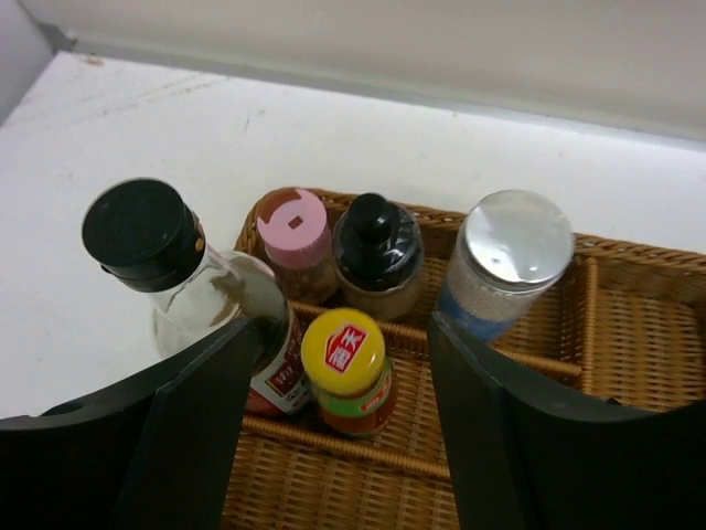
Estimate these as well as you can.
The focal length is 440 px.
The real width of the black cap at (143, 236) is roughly 3.7 centimeters.
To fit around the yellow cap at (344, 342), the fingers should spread 3.3 centimeters.
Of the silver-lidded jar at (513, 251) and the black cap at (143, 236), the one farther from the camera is the silver-lidded jar.
